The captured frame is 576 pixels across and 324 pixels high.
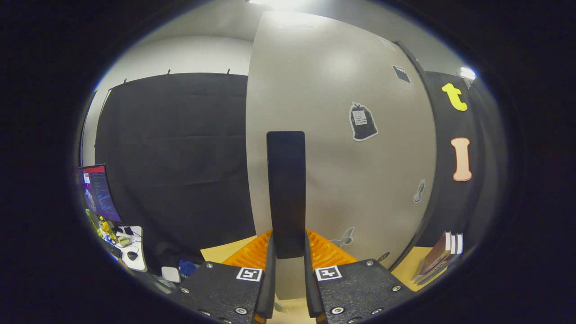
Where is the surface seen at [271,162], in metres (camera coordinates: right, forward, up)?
(-0.018, 0.125, 0.005)

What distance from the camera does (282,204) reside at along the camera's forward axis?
132 mm

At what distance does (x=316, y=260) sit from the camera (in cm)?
9.0

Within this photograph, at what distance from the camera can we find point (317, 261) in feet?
0.292

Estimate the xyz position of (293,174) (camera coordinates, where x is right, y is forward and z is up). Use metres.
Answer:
(0.002, 0.129, -0.007)

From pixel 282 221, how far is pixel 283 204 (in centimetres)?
2.2

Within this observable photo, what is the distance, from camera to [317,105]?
151 millimetres

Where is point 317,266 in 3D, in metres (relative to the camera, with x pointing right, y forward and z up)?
(0.018, 0.082, -0.080)

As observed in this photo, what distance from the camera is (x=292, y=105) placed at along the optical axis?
0.492 ft

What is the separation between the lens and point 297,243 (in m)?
0.137

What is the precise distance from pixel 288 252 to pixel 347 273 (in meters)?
0.093

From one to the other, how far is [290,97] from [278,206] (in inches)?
5.22

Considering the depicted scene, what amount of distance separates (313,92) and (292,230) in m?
0.174

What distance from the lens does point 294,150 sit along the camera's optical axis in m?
0.126

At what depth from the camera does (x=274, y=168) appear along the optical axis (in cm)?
12.6

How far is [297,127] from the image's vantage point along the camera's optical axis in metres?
0.153
